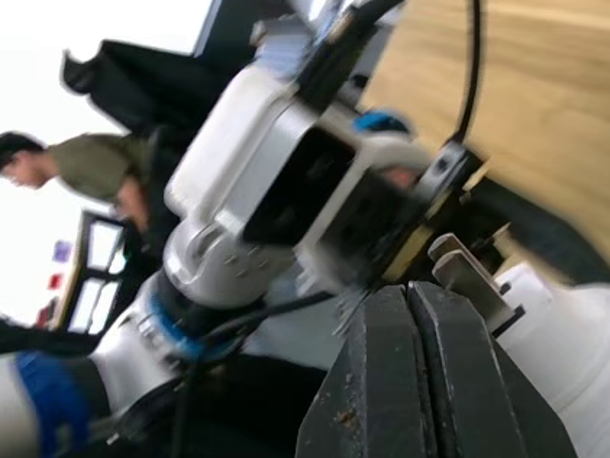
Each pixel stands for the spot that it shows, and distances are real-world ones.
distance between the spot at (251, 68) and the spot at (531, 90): 0.302 m
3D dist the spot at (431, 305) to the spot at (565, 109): 0.360 m
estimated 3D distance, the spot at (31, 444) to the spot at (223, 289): 0.142 m
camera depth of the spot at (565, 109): 0.386 m
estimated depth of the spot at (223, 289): 0.296 m
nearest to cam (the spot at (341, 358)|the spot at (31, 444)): the spot at (341, 358)
